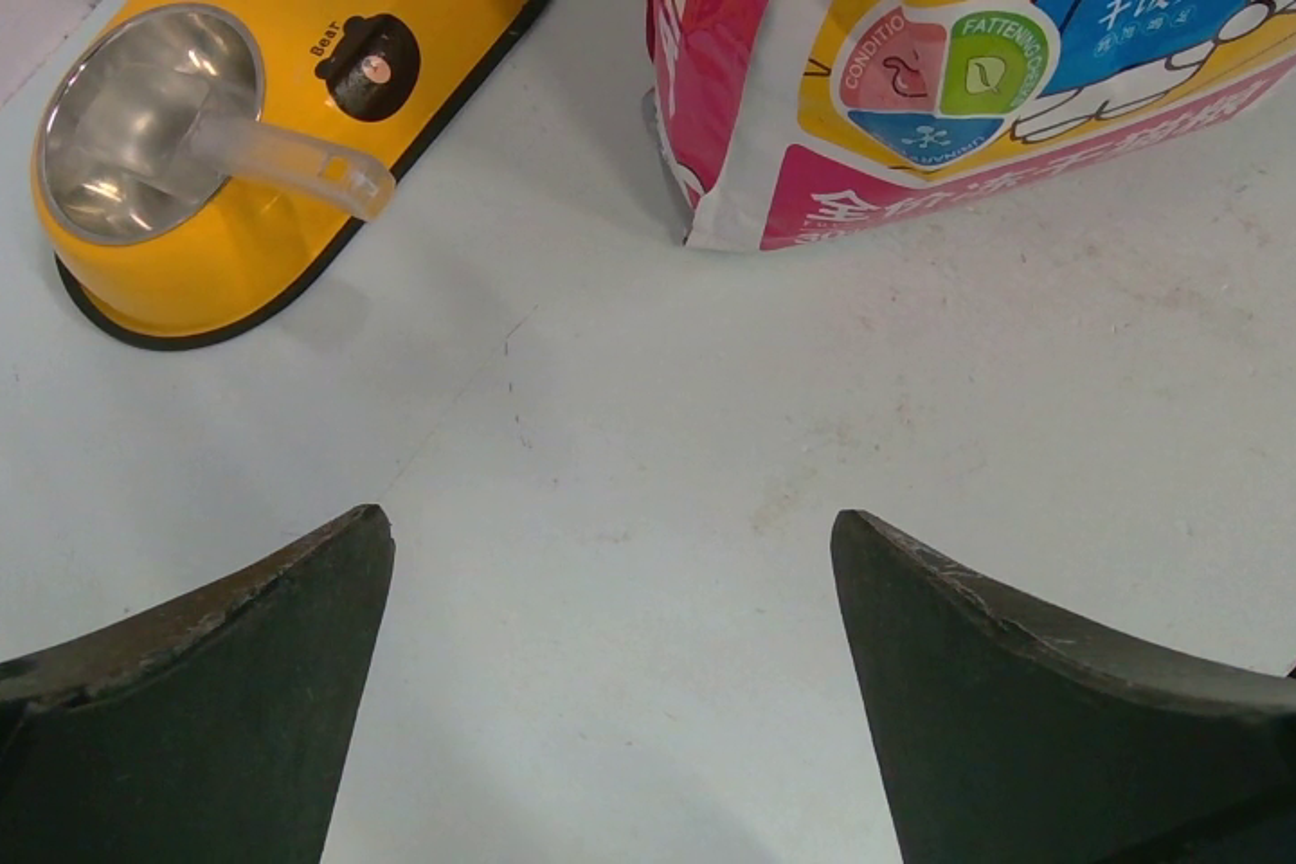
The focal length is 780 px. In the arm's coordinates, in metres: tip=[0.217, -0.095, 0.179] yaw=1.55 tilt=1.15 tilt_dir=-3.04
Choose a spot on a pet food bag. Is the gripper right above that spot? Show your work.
Pet food bag: at (855, 112)
Going straight down, the gripper lands at: (719, 582)
Gap right in the image: about 0.059 m
Gap up in the image: about 0.128 m
Image right, in the arm's axes = (cos(yaw), sin(yaw)) = (cos(1.55), sin(1.55)) = (0.021, 1.000)
Image up, in the arm's axes = (-sin(yaw), cos(yaw)) = (-1.000, 0.021)
Move = gap right * image right + gap up * image up = 0.059 * (0.021, 1.000) + 0.128 * (-1.000, 0.021) = (-0.127, 0.062) m
Target = tip + move = (0.217, -0.095) + (-0.127, 0.062) = (0.090, -0.033) m
Distance to move = sqrt((-0.127)^2 + 0.062^2) = 0.141 m
Lined up (within 0.02 m)? 0.141 >= 0.02, so no
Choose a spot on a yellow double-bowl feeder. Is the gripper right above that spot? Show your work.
Yellow double-bowl feeder: at (242, 116)
Going straight down, the gripper lands at: (719, 582)
Gap right in the image: about -0.207 m
Gap up in the image: about 0.213 m
Image right, in the arm's axes = (cos(yaw), sin(yaw)) = (cos(1.55), sin(1.55)) = (0.021, 1.000)
Image up, in the arm's axes = (-sin(yaw), cos(yaw)) = (-1.000, 0.021)
Move = gap right * image right + gap up * image up = -0.207 * (0.021, 1.000) + 0.213 * (-1.000, 0.021) = (-0.217, -0.203) m
Target = tip + move = (0.217, -0.095) + (-0.217, -0.203) = (0.000, -0.298) m
Distance to move = sqrt((-0.217)^2 + (-0.203)^2) = 0.297 m
Lined up (within 0.02 m)? 0.297 >= 0.02, so no
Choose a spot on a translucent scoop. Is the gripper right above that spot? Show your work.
Translucent scoop: at (162, 116)
Going straight down, the gripper lands at: (719, 582)
Gap right in the image: about -0.297 m
Gap up in the image: about 0.258 m
Image right, in the arm's axes = (cos(yaw), sin(yaw)) = (cos(1.55), sin(1.55)) = (0.021, 1.000)
Image up, in the arm's axes = (-sin(yaw), cos(yaw)) = (-1.000, 0.021)
Move = gap right * image right + gap up * image up = -0.297 * (0.021, 1.000) + 0.258 * (-1.000, 0.021) = (-0.264, -0.292) m
Target = tip + move = (0.217, -0.095) + (-0.264, -0.292) = (-0.047, -0.387) m
Distance to move = sqrt((-0.264)^2 + (-0.292)^2) = 0.394 m
Lined up (within 0.02 m)? 0.394 >= 0.02, so no
